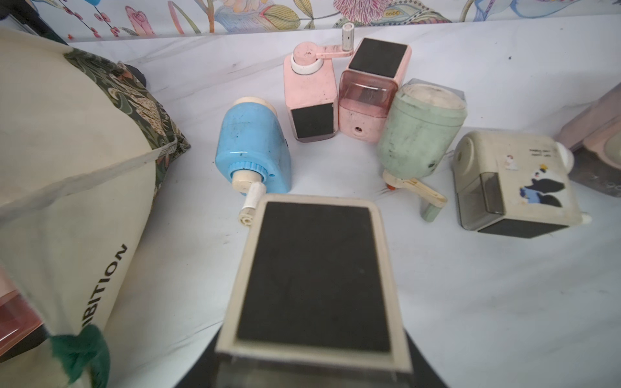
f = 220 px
Can you estimate how far point x=101, y=133 is from point x=387, y=145? [m] Reply in plain English.
0.241 m

Find the distance between point x=441, y=273 and the camera. [m] Reply in plain English.
I'd say 0.192 m.

I'd like to know how much farther point x=536, y=115 is than point x=213, y=321 from where the camera is. [m] Reply in plain English.
0.032 m more distance.

Need to know if point x=501, y=164 is further from the camera than point x=496, y=52. True or false?
False.

I'd like the distance from the camera to point x=387, y=145. [m] Reply in plain English.
Estimated at 0.191 m.

Please tell me the depth of point x=101, y=133 as seen from the camera. [m] Reply in plain English.
Maybe 0.179 m.

Could you tell me how far apart point x=536, y=115 and point x=213, y=321 really are? [m] Reply in plain English.
About 0.391 m, straight-line.

Say how far point x=441, y=273 is from point x=501, y=164. [m] Reply in plain English.
0.098 m

